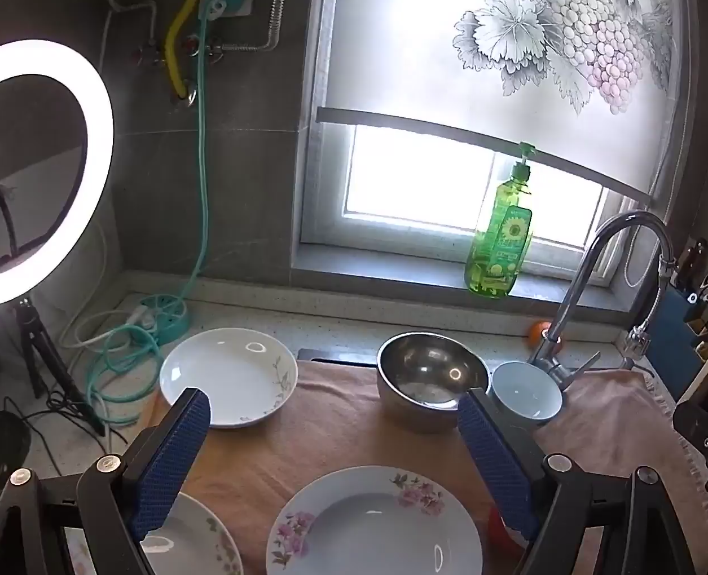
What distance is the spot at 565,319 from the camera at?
47.1 centimetres

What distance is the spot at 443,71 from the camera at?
48.8 centimetres

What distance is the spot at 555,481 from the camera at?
6.1 centimetres

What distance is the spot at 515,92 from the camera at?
49.8 centimetres

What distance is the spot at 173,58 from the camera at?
36.5 centimetres

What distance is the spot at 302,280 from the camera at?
62.0 centimetres

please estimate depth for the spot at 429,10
43.1 centimetres

